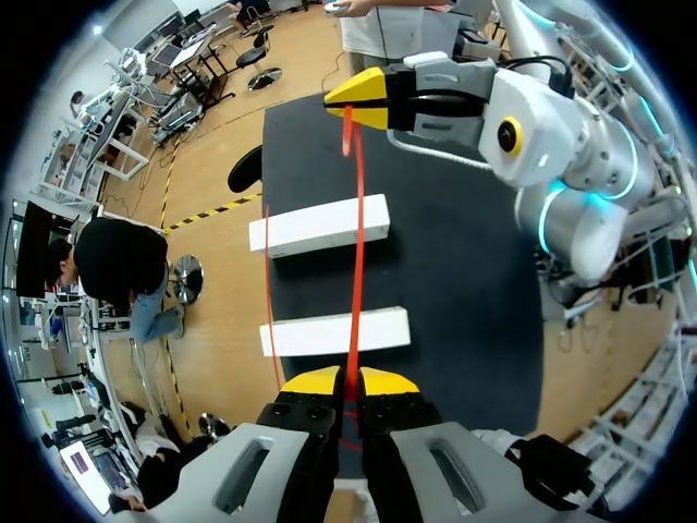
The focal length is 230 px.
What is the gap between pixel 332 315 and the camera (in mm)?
501

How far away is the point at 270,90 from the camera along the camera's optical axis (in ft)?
5.07

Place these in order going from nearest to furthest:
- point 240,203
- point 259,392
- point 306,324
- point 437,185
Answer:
point 306,324
point 437,185
point 259,392
point 240,203

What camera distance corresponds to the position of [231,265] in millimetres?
1378

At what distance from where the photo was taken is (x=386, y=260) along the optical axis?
515 mm

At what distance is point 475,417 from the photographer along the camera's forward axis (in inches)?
17.57

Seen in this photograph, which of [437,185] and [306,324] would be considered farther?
[437,185]

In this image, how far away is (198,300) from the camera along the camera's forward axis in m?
1.39

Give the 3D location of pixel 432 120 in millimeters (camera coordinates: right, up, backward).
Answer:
(62, 118, -147)

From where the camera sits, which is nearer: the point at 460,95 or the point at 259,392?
the point at 460,95

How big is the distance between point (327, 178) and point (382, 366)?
475 millimetres

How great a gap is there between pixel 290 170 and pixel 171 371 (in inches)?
76.98

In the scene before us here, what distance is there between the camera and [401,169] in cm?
53.3

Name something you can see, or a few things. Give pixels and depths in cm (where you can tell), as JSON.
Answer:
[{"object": "thin red tape strand", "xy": [359, 230]}, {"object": "black table", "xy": [468, 272], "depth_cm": 49.3}]

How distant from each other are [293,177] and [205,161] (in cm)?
162.7

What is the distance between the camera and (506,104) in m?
0.10

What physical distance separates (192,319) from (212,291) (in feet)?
1.04

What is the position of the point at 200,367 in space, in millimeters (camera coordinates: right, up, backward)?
(-1139, -731, -1332)
